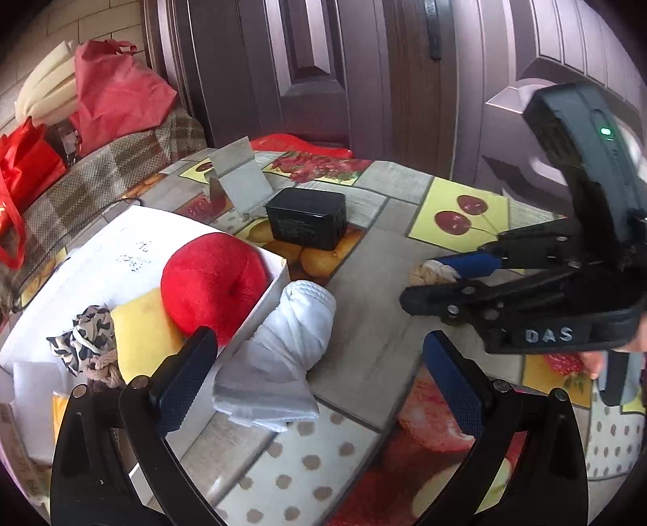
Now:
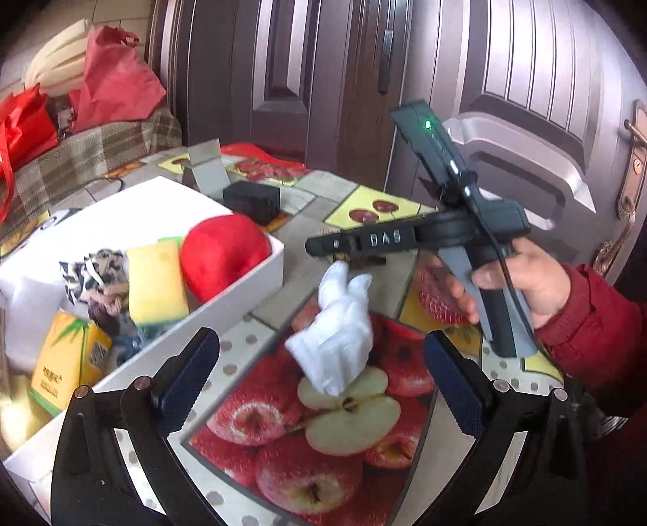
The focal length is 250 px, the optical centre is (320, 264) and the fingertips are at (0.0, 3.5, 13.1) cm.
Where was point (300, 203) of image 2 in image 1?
[370, 210]
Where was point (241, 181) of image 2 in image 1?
[287, 189]
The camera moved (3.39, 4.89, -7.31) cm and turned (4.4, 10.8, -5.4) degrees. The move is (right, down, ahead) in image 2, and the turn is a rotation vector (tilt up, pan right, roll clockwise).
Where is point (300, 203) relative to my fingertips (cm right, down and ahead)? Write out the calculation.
Same point in image 1: (370, 210)
Lens distortion: small
With the camera's turn undone = (370, 210) rotated by (-4.4, -10.8, 5.4) degrees = (326, 233)
Parallax in y = 233 - 203 = 30 px
Pixels from centre = 233 - 264 = -31 px
Depth = (focal length * move down - pixels from centre * move ahead) / parallax = (250 * 4.89 - (-31) * (-7.31)) / 30 = (1222.5 - 226.61) / 30 = 995.89 / 30 = 33.2 cm
Right of the camera: about -2.7 cm
Down from the camera: about -8.3 cm
From the fingertips = (right, down, depth) - fingertips = (-2.7, -8.3, 33.2) - (0.0, 3.5, 13.1) = (-2.7, -11.8, 20.1) cm
If I closed now, would that point be between the fingertips? no
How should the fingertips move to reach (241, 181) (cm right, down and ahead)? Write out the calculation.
Same point in image 1: (287, 189)
Lens distortion: too large to triangulate
Depth by eye: about 29.7 cm
Right of the camera: about -10.2 cm
Down from the camera: about -10.7 cm
From the fingertips = (right, down, depth) - fingertips = (-10.2, -10.7, 29.7) - (0.0, 3.5, 13.1) = (-10.2, -14.2, 16.6) cm
If I closed now, would that point be between the fingertips? no
